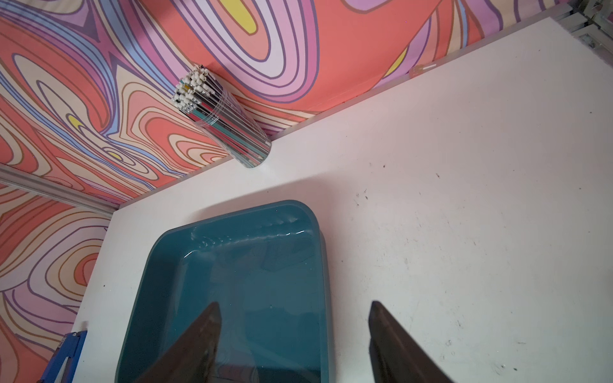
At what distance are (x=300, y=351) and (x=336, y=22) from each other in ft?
1.49

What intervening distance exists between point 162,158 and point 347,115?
1.598 feet

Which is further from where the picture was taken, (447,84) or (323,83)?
(323,83)

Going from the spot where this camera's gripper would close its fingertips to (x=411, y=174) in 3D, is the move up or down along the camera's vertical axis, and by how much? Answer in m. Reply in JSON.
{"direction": "up", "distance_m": 0.075}

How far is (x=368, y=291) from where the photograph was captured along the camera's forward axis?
0.912 feet

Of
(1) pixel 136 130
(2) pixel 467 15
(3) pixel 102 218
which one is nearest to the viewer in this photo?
(2) pixel 467 15

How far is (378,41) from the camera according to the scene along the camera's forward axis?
1.177 ft

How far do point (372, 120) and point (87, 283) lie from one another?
0.92m

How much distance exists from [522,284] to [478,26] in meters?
0.36

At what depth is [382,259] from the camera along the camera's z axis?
0.939 feet

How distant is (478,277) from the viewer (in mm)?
235

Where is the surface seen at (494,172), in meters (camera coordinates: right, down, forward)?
(0.246, -0.023, 0.267)

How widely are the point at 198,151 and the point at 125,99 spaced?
171 mm

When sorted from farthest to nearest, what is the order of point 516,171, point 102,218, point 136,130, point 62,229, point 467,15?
1. point 102,218
2. point 62,229
3. point 136,130
4. point 467,15
5. point 516,171

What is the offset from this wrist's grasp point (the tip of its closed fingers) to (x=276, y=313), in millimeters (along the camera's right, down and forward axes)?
(-31, 119, 226)

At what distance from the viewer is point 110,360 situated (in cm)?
44.2

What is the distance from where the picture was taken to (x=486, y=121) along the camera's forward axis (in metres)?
0.30

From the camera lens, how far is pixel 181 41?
0.36 metres

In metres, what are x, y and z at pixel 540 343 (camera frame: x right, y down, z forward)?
(0.224, 0.131, 0.197)

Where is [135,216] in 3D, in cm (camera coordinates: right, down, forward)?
(-47.9, 6.9, 63.6)

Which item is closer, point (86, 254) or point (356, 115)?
point (356, 115)

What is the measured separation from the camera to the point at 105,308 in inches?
20.82

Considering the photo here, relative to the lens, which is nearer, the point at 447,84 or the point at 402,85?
the point at 447,84

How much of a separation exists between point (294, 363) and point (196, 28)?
1.596ft

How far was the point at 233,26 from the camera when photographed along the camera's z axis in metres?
0.34

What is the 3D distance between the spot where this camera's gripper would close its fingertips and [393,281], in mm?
219

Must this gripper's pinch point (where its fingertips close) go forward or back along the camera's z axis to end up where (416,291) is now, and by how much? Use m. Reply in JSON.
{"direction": "forward", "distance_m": 0.159}
